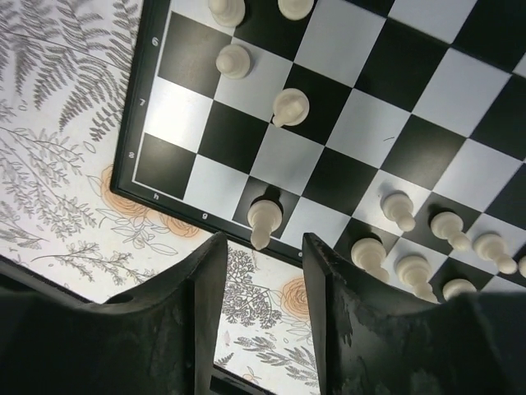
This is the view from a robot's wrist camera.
<question>How far away along the pointing direction is the white pawn near x=446, y=224 from the gripper fingertips? Give it in mm.</question>
<answer>approx. 20 millimeters</answer>
<question>Still short of the cream-white pawn near x=291, y=106 after the jaws advance 120 millimeters straight ahead? Reply YES or NO.</question>
<answer>NO</answer>
<question>The gripper tips — how far from the board near x=413, y=85? Give it in mm.</question>
<answer>approx. 103 millimeters</answer>
